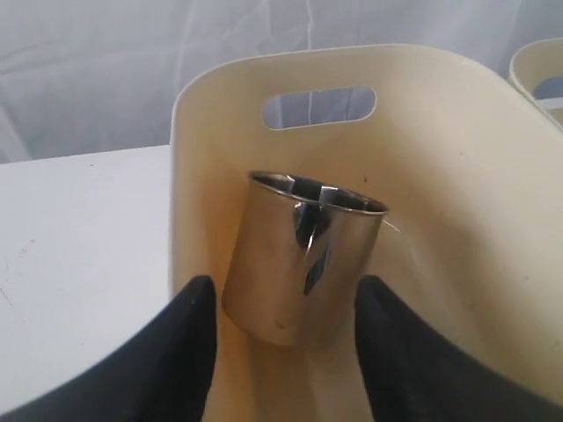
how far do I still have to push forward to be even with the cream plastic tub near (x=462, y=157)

Approximately 15.7 centimeters.

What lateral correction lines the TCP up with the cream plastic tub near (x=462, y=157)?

I'd say 11.0 centimeters right.

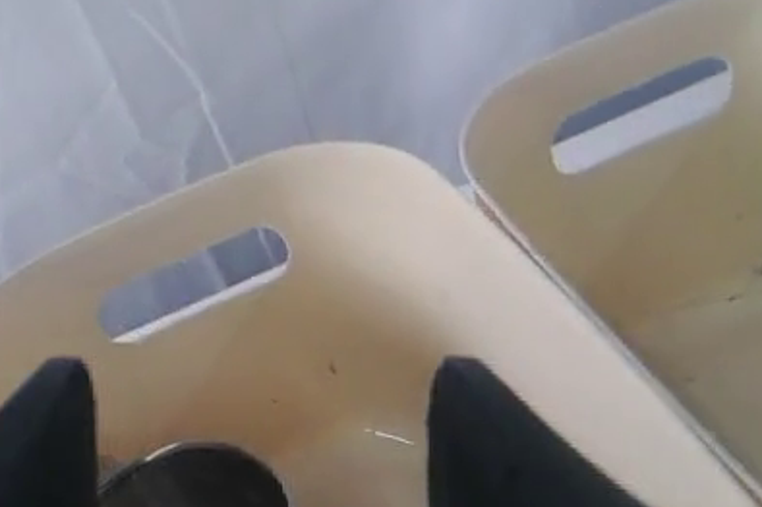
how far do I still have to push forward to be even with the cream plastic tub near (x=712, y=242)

Approximately 27.2 centimeters.

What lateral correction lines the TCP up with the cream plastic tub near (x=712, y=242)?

I'd say 19.5 centimeters right.

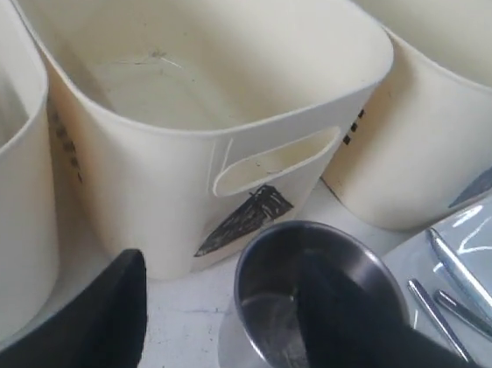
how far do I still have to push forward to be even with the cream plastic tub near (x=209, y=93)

Approximately 30.6 centimeters.

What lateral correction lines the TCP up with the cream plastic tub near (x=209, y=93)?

I'd say 0.9 centimeters left.

